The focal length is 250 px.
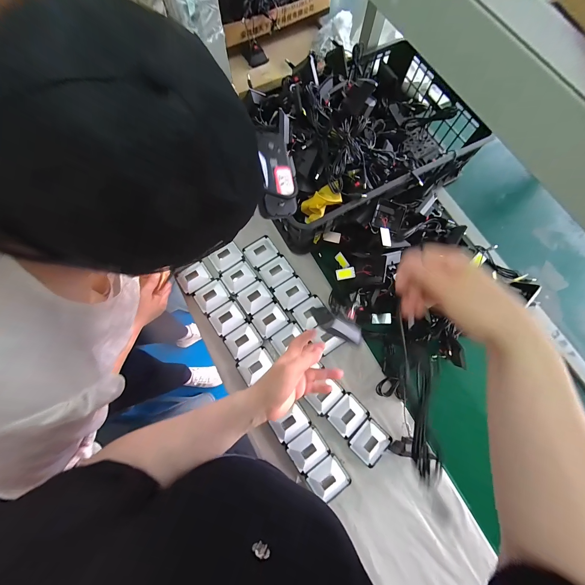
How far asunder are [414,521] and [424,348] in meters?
0.358

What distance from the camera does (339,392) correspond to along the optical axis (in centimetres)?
57.6

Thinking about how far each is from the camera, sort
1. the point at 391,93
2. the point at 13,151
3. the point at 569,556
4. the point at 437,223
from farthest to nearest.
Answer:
the point at 391,93 > the point at 437,223 > the point at 569,556 > the point at 13,151

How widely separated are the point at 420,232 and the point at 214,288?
1.757 ft

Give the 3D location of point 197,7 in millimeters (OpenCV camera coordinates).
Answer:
(-179, -535, 475)

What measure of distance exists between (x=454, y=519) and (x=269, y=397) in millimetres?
520

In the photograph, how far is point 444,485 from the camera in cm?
53.5

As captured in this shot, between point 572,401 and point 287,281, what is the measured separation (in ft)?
1.686

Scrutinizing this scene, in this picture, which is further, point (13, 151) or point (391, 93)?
point (391, 93)

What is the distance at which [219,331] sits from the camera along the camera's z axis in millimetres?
604

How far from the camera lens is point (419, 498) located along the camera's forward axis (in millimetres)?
542

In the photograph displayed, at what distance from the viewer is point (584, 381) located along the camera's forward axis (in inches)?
23.98

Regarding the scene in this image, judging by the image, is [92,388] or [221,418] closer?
[92,388]

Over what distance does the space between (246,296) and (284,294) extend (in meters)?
0.095

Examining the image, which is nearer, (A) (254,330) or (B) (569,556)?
(B) (569,556)

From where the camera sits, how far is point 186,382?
1.163 m

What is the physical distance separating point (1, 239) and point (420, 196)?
800 mm

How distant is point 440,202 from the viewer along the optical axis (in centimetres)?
73.9

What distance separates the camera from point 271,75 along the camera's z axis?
2.923ft

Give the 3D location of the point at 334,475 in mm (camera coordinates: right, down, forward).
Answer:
(89, 387, 534)

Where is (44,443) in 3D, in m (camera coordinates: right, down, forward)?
(-0.250, 0.153, 0.255)

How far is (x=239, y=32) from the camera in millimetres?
828

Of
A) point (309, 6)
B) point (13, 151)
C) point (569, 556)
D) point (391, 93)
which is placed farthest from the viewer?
point (309, 6)
